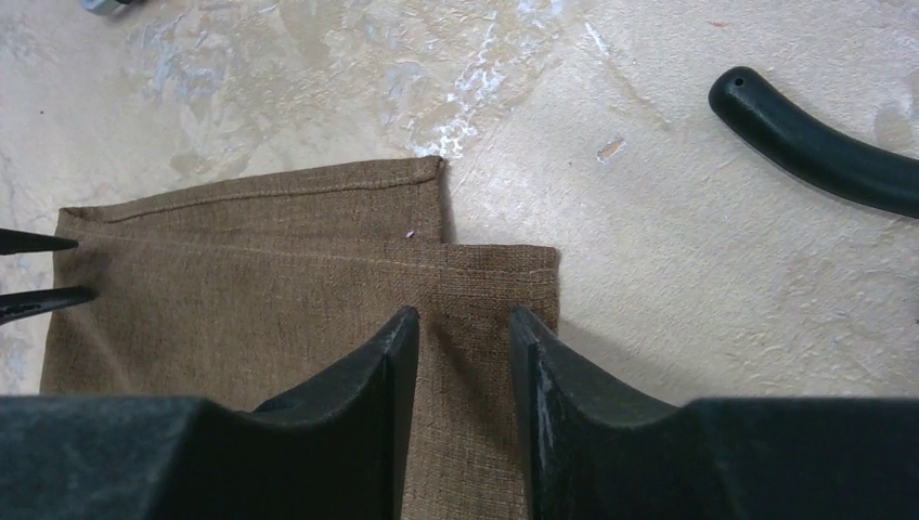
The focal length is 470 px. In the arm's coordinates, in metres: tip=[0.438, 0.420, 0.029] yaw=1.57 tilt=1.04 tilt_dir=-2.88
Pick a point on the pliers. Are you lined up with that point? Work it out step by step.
Pliers: pixel (24, 303)
Where the gripper would land, going straight down: (471, 315)
Error right in the image ~ -0.183 m
Error up in the image ~ 0.004 m
Image right, in the arm's axes = (cos(yaw), sin(yaw)) = (cos(1.57), sin(1.57)) = (0.001, 1.000)
Image up, in the arm's axes = (-sin(yaw), cos(yaw)) = (-1.000, 0.001)
Move = error right * image right + error up * image up = -0.183 * (0.001, 1.000) + 0.004 * (-1.000, 0.001) = (-0.004, -0.183) m
Target = tip + move = (0.438, 0.420) + (-0.004, -0.183) = (0.434, 0.237) m
Length of the move = sqrt((-0.004)**2 + (-0.183)**2) = 0.183 m
Lined up (within 0.02 m)? 0.183 >= 0.02, so no
